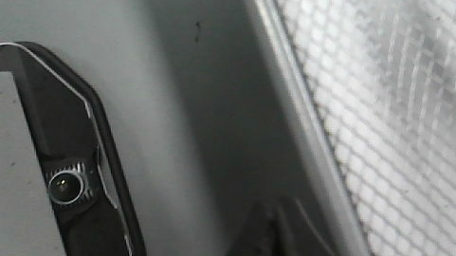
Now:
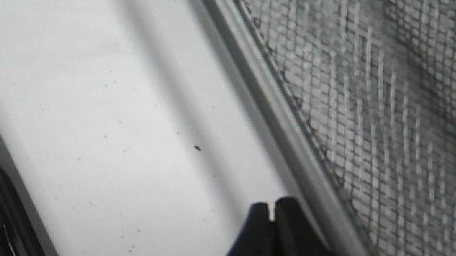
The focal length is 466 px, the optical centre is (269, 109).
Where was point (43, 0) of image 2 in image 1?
out of view
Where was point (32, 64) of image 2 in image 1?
out of view
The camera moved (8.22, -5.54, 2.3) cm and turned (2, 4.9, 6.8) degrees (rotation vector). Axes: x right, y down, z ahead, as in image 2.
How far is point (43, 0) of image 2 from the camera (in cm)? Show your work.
Same point in image 1: out of view, so can't triangulate
Depth ≈ 18.8 cm
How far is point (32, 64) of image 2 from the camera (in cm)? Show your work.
Same point in image 1: out of view, so can't triangulate
Depth ≈ 18.3 cm
